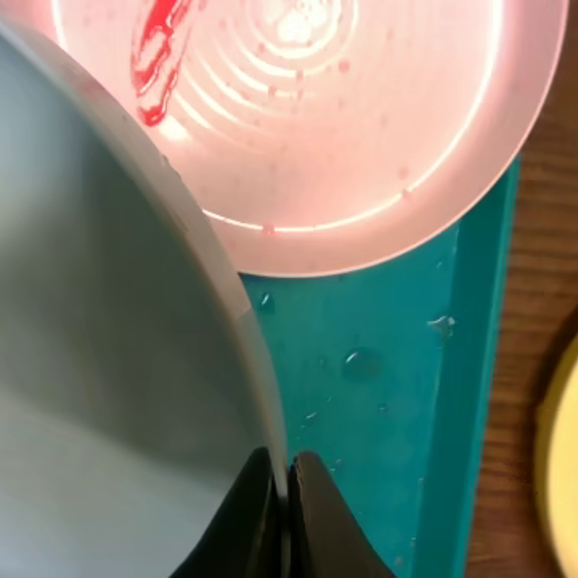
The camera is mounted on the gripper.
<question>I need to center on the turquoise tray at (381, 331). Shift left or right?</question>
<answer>right</answer>
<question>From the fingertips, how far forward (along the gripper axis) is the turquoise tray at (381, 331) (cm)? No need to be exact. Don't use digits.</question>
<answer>eleven centimetres</answer>
